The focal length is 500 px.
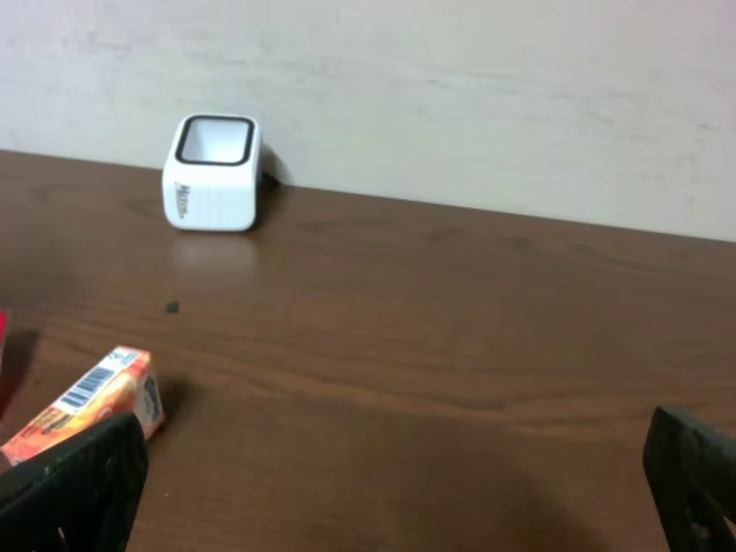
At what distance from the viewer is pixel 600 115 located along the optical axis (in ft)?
1.660

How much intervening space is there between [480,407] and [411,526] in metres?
0.098

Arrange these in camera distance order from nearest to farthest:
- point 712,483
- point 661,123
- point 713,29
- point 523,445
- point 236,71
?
point 712,483 → point 523,445 → point 713,29 → point 661,123 → point 236,71

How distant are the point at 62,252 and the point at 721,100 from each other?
64.8 centimetres

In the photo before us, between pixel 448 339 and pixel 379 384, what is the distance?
7.3cm

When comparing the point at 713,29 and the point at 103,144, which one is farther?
the point at 103,144

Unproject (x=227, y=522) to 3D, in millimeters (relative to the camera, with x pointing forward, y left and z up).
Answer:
(250, 70, -123)

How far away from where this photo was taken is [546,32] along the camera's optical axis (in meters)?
0.477

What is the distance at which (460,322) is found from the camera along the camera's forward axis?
15.69 inches

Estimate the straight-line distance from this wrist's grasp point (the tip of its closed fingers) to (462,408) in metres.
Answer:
0.240

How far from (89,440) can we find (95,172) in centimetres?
61.9

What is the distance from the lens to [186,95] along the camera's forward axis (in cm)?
57.3

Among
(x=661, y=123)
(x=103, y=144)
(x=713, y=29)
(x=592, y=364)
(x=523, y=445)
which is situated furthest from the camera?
(x=103, y=144)

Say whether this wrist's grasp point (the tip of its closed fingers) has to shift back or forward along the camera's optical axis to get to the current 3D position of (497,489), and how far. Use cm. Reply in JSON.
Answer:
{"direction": "forward", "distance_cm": 17.8}

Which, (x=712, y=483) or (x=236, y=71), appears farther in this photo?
(x=236, y=71)

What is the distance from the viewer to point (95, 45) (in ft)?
1.843

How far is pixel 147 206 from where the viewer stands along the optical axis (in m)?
0.543

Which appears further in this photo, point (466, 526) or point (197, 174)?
point (197, 174)

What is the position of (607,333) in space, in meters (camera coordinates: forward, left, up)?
(0.397, -0.196, -0.047)

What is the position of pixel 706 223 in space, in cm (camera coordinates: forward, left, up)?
(54.4, -38.3, 6.0)

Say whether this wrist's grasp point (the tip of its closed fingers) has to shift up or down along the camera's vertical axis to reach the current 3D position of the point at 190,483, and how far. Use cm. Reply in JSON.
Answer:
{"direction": "down", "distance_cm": 7.6}

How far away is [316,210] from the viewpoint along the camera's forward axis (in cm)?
55.6

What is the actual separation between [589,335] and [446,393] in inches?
5.62

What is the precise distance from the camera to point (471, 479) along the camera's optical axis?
0.911 feet

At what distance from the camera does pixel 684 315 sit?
0.424 meters

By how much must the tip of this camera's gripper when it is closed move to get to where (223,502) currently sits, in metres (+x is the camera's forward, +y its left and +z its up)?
(0.165, 0.078, -0.083)

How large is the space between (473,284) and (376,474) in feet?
0.718
